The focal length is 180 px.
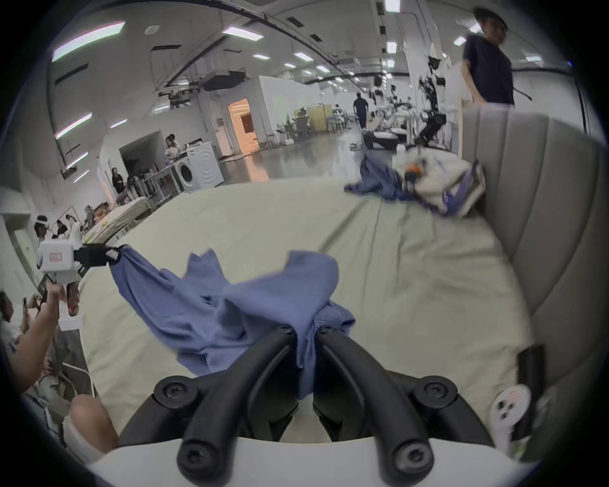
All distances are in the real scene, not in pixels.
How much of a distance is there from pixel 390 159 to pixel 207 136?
723.8 centimetres

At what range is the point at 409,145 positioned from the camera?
1.88m

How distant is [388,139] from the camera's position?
2.92 metres

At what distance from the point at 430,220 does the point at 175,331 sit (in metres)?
0.66

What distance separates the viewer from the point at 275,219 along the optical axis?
585mm

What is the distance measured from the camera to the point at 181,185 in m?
3.05

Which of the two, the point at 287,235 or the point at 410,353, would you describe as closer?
the point at 410,353

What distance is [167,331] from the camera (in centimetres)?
24.1

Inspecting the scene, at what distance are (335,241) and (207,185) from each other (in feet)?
10.33

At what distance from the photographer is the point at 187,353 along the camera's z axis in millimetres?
230

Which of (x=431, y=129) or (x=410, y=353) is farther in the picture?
(x=431, y=129)

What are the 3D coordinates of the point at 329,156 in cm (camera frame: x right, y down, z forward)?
(50.7, -177.8, 339.2)

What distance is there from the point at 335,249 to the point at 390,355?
263 mm

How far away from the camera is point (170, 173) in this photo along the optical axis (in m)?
2.87

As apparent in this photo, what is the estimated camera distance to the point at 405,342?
0.730 feet

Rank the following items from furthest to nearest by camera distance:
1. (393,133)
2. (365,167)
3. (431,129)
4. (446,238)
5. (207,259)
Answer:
1. (393,133)
2. (431,129)
3. (365,167)
4. (207,259)
5. (446,238)

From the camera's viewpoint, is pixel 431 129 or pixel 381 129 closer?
pixel 431 129

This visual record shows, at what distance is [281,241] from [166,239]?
0.59 meters

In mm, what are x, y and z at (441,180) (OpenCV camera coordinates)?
(430, -198, 440)

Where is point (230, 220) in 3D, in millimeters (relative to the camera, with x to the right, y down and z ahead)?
(-285, -90, 654)

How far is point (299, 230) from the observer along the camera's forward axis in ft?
1.66

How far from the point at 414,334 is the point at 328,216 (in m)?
0.40

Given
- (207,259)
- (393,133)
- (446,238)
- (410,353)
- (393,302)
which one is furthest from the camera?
(393,133)
